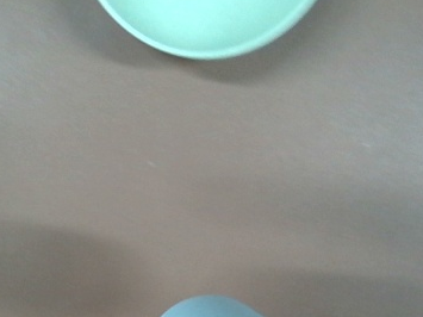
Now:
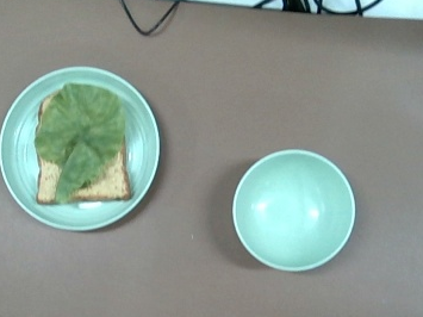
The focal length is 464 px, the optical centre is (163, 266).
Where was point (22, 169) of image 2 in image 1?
out of view
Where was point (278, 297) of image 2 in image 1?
[174, 121]
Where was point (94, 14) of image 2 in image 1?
out of view
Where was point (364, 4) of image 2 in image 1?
out of view
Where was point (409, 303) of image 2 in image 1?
[409, 148]
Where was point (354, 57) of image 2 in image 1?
out of view
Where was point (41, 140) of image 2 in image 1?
out of view
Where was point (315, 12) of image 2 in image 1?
out of view
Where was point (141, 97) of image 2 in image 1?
out of view
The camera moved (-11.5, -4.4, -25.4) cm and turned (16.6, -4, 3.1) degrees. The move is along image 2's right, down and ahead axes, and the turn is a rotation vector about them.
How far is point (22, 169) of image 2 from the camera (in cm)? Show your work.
In image 1: out of view, so can't triangulate
Depth ~ 57.5 cm
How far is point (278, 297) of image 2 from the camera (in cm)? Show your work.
In image 1: (174, 121)
Lens distortion: small
Corrected for the turn = (174, 121) rotated by (-16.6, 4, -3.1) degrees = (201, 258)
Parallax in x = 201 - 278 = -77 px
Pixels from centre = 201 - 163 = 38 px
Depth = (focal length * move right - pixels from centre * move ahead) / parallax = (464 * (-11.5) - 38 * (-25.4)) / (-77) = (-5336 - (-965.2)) / (-77) = -4370.8 / (-77) = 56.8 cm
